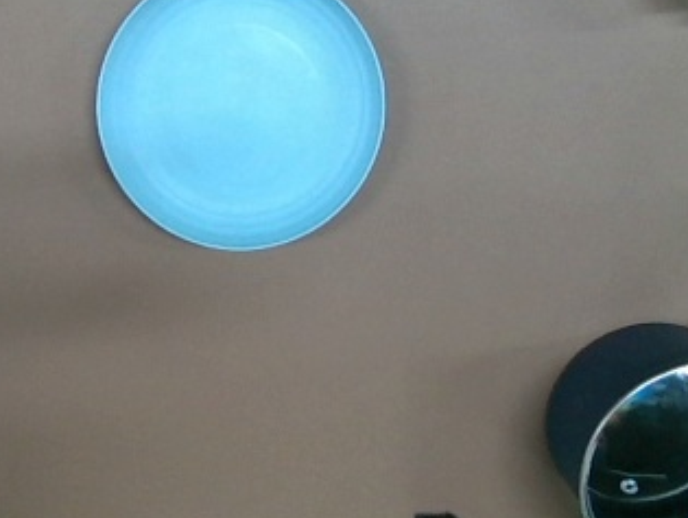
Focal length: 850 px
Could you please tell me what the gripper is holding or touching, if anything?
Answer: Nothing that can be seen.
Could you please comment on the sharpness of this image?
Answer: The image is a little soft and grainy, but the main shapes are clear.
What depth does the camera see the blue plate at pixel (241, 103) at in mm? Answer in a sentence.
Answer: The z-distance from the camera to the blue plate at pixel (241, 103) is 596 millimetres.
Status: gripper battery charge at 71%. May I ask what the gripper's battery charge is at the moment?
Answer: The gripper's battery charge is at 71%.
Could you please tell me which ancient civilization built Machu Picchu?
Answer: The Inca civilization.
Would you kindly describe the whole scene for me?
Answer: The view looks down on a plain brownish surface. A round, light blue plate sits toward the upper left, cut off slightly by the top edge. At the lower right is part of a dark, round object with a shiny, reflective top, and small dark bits of something show at the top right corner and bottom edge.
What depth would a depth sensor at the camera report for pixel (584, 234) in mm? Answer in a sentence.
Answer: Pixel (584, 234) lies at roughly 656 millimetres from the camera.
